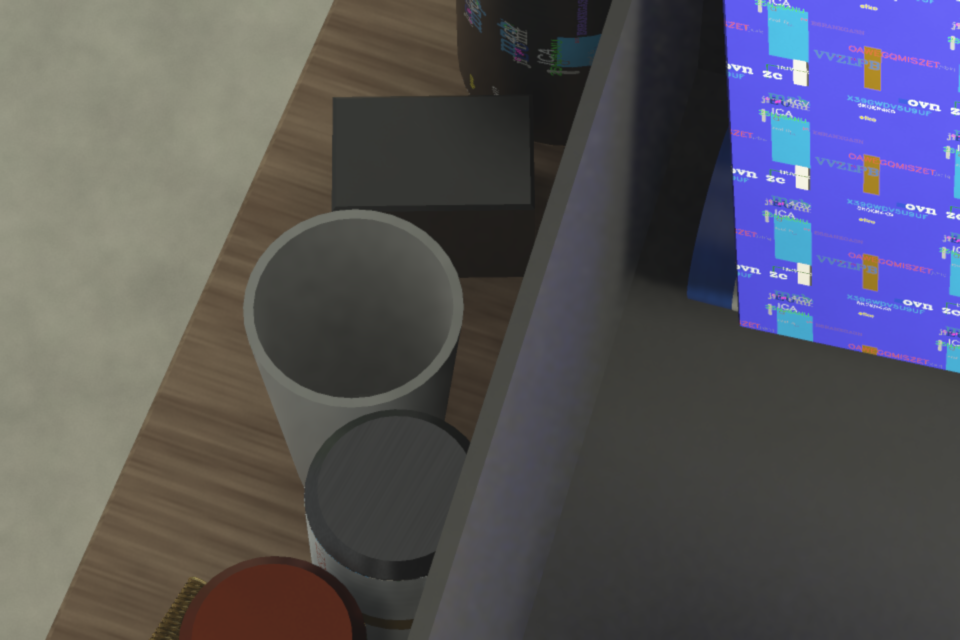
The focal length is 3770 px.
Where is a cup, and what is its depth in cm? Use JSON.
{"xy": [352, 324], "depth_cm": 119.2}
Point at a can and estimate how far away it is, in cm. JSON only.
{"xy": [383, 510], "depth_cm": 107.1}
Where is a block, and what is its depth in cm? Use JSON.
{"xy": [443, 172], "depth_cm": 121.3}
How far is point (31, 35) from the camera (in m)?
2.21
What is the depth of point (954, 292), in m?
1.12
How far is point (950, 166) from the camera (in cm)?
105.9
